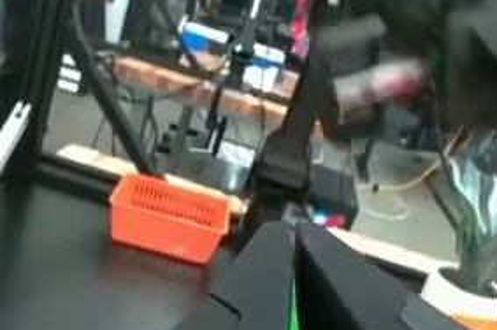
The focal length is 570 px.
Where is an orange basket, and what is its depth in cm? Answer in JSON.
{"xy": [169, 218], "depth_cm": 70.9}
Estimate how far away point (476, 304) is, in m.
0.690
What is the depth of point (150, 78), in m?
1.773
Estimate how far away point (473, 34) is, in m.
0.238
